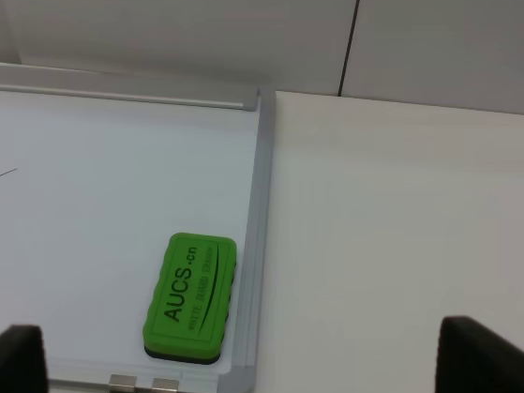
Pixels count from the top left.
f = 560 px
Estimate the camera's range to the whiteboard. 51.9 cm
For the log: distance between the eraser at (191, 297) and the whiteboard at (93, 222)? 13.9 cm
Does the eraser measure less than 13 cm from side to side? Return a boolean. true
